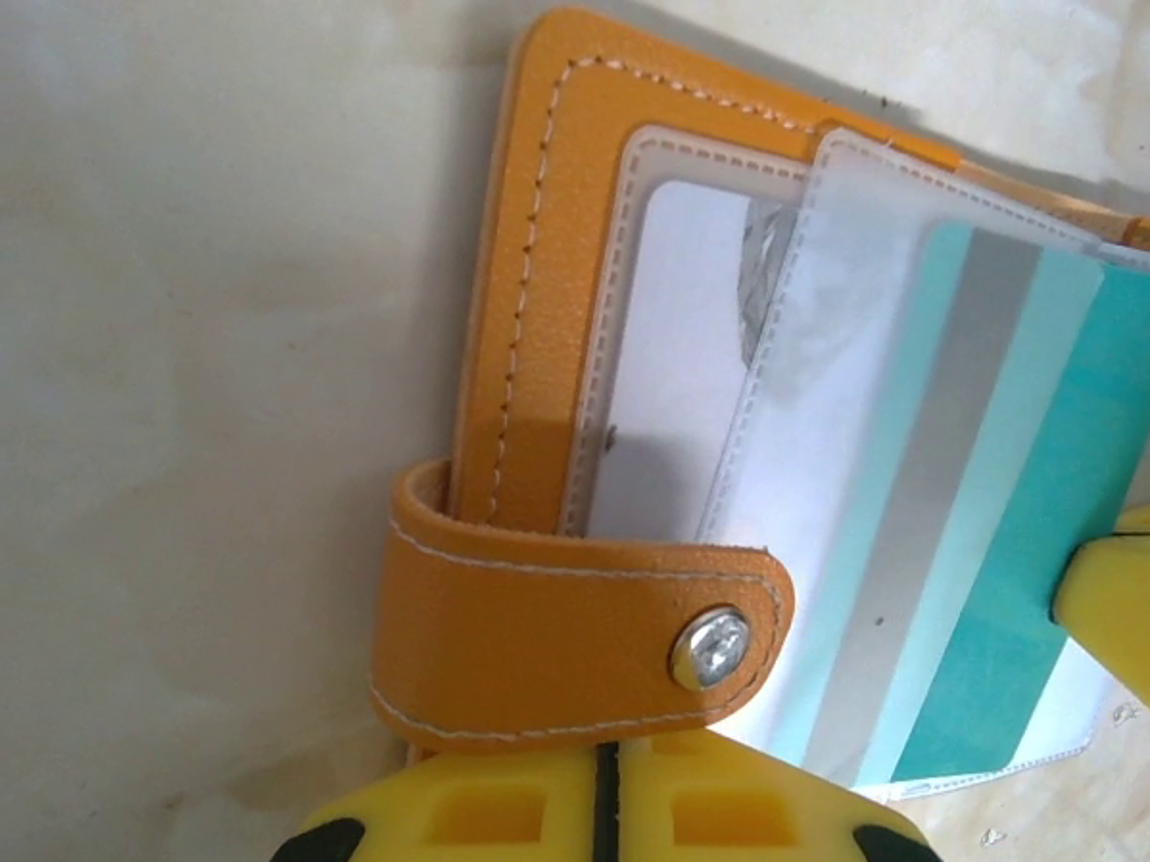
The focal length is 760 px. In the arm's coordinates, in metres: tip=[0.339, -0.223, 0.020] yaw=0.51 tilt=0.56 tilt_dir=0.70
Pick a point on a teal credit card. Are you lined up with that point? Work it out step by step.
Teal credit card: pixel (1018, 519)
Where the gripper would land: (583, 714)
Offset right in the picture ≈ 0.065 m
Offset up in the picture ≈ 0.018 m
Picture right, in the arm's axes = (cos(yaw), sin(yaw)) = (cos(0.51), sin(0.51)) = (0.873, 0.488)
Picture up, in the arm's axes = (-sin(yaw), cos(yaw)) = (-0.488, 0.873)
Move = offset right × picture right + offset up × picture up = 0.065 × (0.873, 0.488) + 0.018 × (-0.488, 0.873) = (0.048, 0.047) m
Goal = tip + move = (0.339, -0.223) + (0.048, 0.047) = (0.387, -0.176) m
Length of the move = √(0.048² + 0.047²) = 0.067 m
Lined up (within 0.02 m)? 0.067 ≥ 0.02, so no
